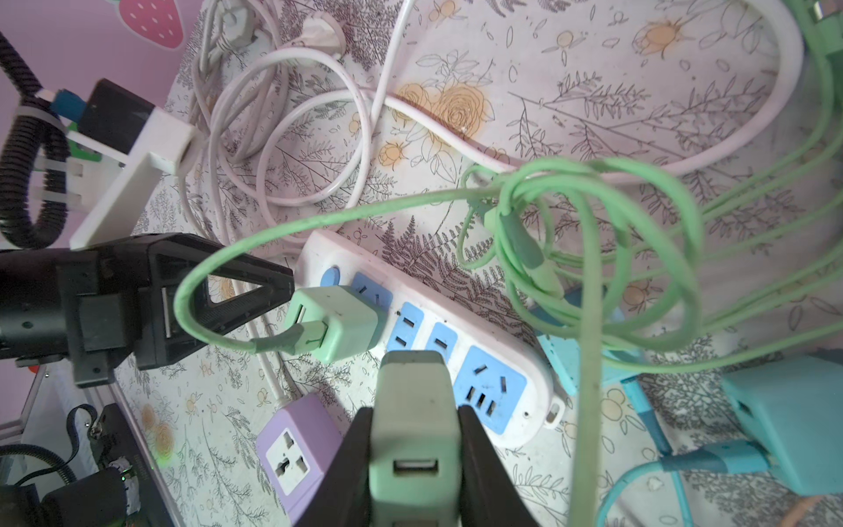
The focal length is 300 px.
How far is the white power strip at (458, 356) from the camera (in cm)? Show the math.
Actual size ≈ 19.8 cm
Edges: (305, 243), (554, 426)
Size in pixels = √((554 − 305)² + (426 − 243)²) = 309 px
Distance = focal length × actual size ÷ size in pixels = 300 × 19.8 ÷ 309 = 19.2 cm
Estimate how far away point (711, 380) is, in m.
0.148
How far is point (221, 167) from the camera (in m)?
0.294
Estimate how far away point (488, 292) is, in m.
0.196
